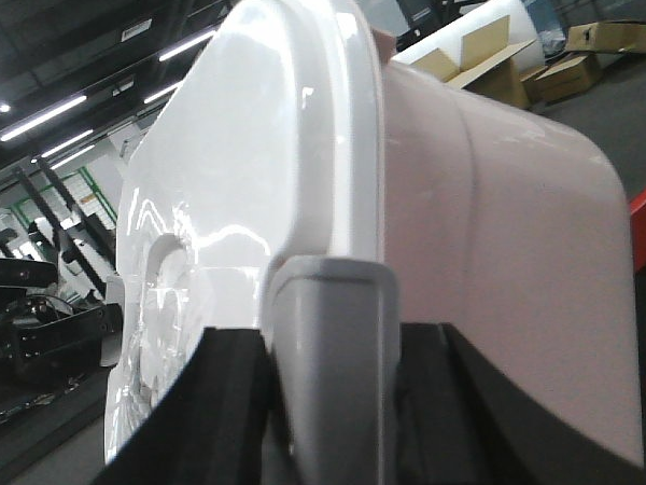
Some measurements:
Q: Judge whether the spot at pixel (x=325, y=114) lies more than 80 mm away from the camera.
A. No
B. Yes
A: B
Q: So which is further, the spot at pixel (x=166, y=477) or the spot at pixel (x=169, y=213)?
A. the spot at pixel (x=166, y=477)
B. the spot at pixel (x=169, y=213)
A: B
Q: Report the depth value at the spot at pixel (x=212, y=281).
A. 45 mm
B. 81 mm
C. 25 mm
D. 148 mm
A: D
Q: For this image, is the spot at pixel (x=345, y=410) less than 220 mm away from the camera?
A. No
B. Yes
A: B
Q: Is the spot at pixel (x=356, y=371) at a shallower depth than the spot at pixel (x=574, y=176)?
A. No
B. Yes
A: B
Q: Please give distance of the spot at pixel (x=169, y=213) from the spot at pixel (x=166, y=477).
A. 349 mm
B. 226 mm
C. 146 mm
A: C
